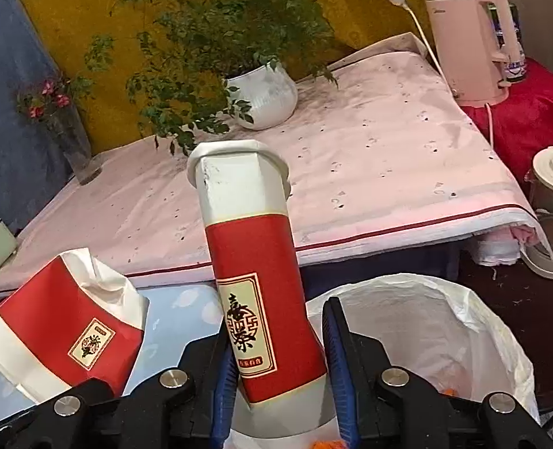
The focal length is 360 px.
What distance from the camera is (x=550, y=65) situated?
2.371 ft

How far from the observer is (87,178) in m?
1.16

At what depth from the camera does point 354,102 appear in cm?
71.9

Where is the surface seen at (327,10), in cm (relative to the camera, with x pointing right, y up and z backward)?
(12.8, 54.6, -78.3)

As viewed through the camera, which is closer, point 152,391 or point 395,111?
point 152,391

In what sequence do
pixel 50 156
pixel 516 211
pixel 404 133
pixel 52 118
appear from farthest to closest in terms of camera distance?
pixel 50 156
pixel 52 118
pixel 404 133
pixel 516 211

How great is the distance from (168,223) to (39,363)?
1.560 feet

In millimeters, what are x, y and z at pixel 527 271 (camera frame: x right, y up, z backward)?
(487, -92, -566)

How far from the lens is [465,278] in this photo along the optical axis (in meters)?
0.61

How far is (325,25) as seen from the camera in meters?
0.58

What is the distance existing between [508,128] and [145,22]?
38.50 inches

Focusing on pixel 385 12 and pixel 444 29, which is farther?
pixel 385 12

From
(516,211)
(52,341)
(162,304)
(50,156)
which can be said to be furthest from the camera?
(50,156)

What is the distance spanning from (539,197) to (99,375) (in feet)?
2.23

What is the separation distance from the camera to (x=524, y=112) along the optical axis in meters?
0.56

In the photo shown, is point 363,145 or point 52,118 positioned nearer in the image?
point 363,145

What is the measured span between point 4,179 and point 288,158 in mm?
1077

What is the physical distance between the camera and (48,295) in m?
0.15

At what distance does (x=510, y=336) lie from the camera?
237mm

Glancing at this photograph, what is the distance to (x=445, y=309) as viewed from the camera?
0.31m

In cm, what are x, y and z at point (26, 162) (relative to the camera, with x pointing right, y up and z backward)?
(-94.3, 22.9, -108.7)

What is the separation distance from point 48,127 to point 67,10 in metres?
0.41

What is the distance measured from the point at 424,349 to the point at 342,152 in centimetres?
33.3
